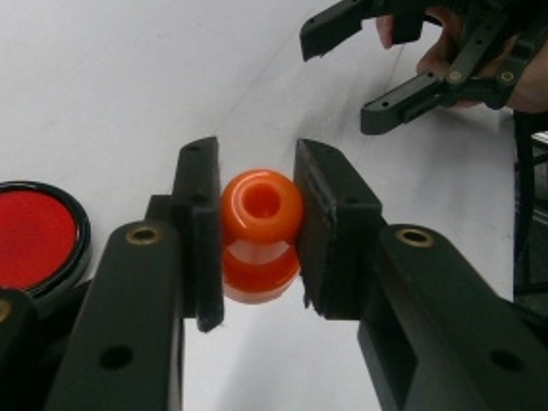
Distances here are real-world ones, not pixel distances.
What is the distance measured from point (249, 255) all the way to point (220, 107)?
0.207 metres

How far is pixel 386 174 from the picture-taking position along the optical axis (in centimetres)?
29.0

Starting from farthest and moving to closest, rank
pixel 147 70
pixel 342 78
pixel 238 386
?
pixel 342 78
pixel 147 70
pixel 238 386

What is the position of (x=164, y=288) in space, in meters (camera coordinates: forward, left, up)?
(0.062, 0.017, -0.013)

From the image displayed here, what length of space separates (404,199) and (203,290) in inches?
8.60

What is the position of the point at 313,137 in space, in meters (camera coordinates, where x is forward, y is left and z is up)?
(0.294, -0.026, 0.046)

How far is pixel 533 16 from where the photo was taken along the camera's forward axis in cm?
22.8

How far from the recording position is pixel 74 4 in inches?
12.72

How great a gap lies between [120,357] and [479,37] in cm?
23.8

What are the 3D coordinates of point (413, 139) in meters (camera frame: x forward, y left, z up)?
(0.321, -0.101, 0.048)

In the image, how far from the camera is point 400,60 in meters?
0.389

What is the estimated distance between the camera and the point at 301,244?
0.336 feet

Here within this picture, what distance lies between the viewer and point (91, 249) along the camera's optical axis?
0.198 metres

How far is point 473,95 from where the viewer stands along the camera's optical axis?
0.743 ft

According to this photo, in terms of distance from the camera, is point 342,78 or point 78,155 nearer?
point 78,155

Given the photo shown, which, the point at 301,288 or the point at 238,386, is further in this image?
the point at 301,288

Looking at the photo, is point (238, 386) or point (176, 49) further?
point (176, 49)

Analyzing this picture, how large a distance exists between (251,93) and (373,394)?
212mm

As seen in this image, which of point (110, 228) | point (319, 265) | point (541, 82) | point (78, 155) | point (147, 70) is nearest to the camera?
point (319, 265)

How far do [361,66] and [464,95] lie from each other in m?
0.155

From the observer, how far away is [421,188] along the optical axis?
29.0cm

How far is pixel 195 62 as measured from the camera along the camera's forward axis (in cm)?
31.5

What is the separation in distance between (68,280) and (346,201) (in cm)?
14.4
